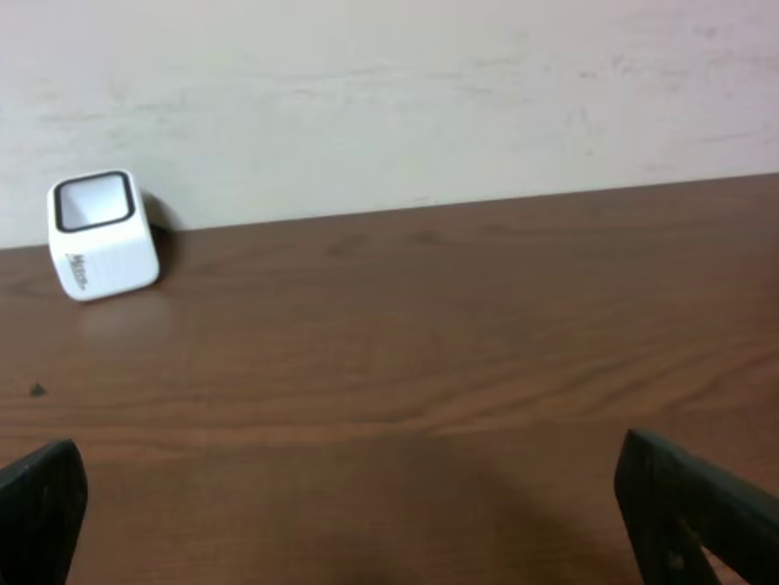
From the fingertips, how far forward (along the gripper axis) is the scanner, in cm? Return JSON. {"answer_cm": 36.9}
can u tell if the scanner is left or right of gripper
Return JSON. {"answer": "left"}
